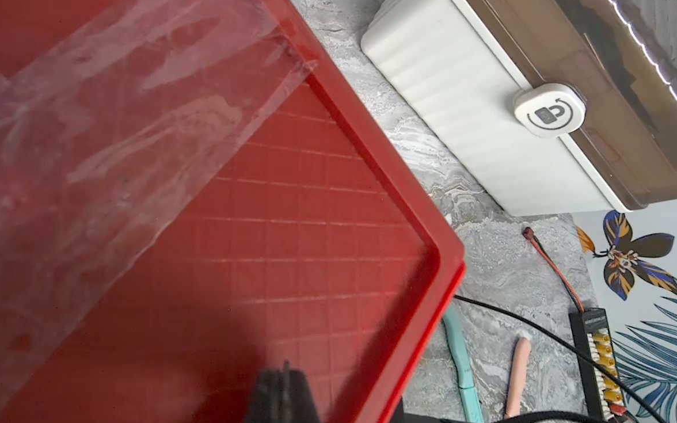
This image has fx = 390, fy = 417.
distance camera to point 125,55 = 3.5 inches
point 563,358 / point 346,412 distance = 22.3 inches
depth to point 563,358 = 22.9 inches
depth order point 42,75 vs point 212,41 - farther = point 212,41
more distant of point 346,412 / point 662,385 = point 662,385
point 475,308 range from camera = 19.3 inches
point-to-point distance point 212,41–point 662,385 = 33.3 inches
